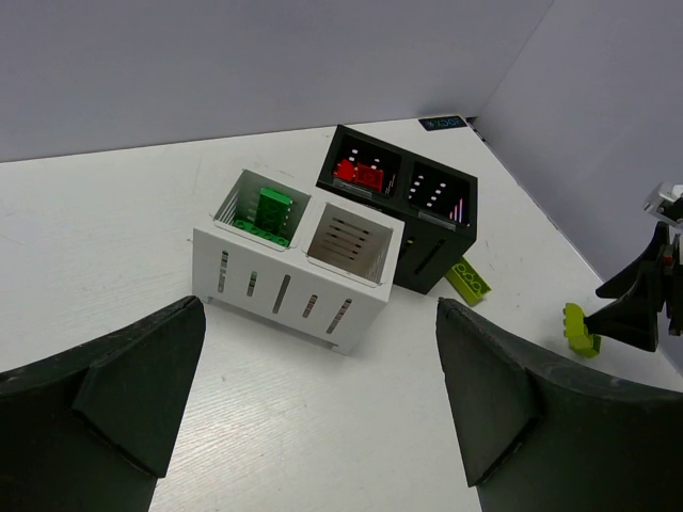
forward gap from fingertips along the approach axis to the white bin @ (281,290)	0.158 m
forward gap from fingertips along the approach axis to the black bin @ (427,256)	0.244 m
the white bin @ (281,290) sideways correction	left: 0.048 m
the black bin @ (427,256) side-to-side offset from the jaws	right: 0.117 m
